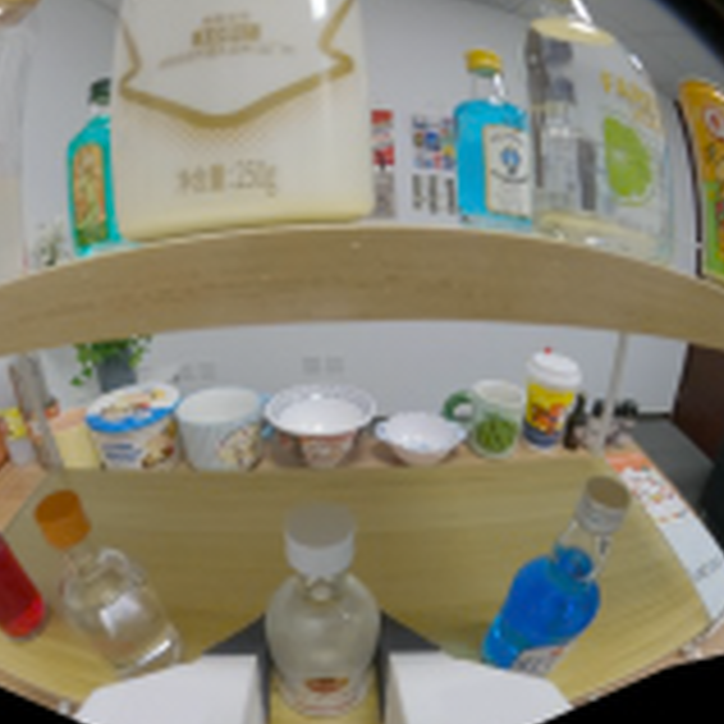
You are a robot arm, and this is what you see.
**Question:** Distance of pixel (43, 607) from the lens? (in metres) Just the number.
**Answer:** 0.130

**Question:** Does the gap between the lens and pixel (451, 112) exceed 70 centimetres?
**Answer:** yes

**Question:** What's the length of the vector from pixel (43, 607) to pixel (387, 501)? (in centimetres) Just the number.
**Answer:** 22.3

